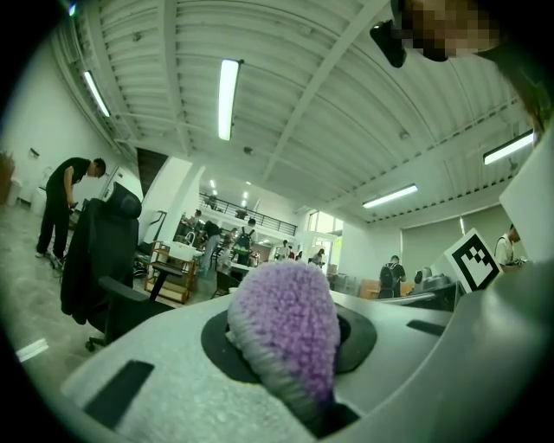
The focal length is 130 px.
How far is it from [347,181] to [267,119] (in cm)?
204.7

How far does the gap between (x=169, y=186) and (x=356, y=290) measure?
6391mm

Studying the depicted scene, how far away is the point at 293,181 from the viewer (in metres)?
3.190

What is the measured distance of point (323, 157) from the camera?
2249 millimetres

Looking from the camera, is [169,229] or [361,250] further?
[361,250]

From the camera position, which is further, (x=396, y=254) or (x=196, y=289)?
(x=396, y=254)

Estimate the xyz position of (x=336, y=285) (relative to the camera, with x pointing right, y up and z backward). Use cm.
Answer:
(187.7, -221.5, -406.6)

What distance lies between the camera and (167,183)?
2649mm

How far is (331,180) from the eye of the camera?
9.210 feet

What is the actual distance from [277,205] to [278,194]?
2254 millimetres

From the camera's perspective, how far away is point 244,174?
298.5cm

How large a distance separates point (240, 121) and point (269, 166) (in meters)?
1.030

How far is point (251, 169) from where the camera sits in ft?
10.026

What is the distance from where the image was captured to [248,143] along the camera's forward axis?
227.5cm

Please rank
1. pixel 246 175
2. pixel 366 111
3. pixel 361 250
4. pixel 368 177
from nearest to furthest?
pixel 366 111
pixel 368 177
pixel 246 175
pixel 361 250

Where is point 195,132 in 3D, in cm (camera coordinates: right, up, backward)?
(-179.7, 185.5, -212.9)

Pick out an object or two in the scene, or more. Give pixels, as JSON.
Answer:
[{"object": "soft purple cloth", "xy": [286, 333]}]

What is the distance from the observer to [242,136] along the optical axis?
83.91 inches
